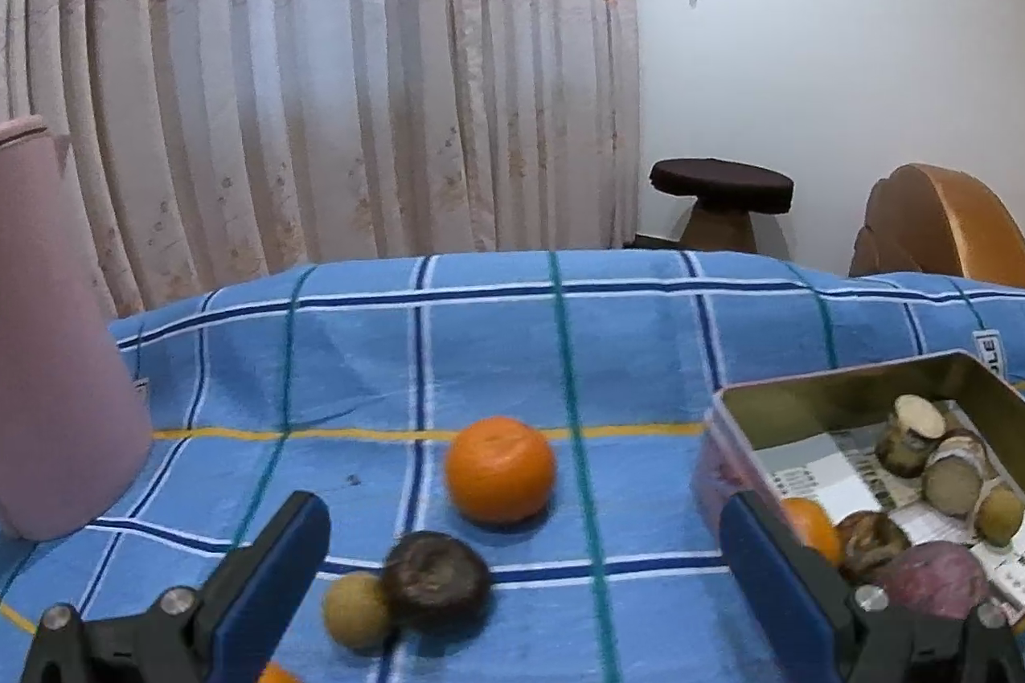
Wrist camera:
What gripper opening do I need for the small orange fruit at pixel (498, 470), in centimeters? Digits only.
4.5
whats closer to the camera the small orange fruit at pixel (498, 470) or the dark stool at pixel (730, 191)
small orange fruit
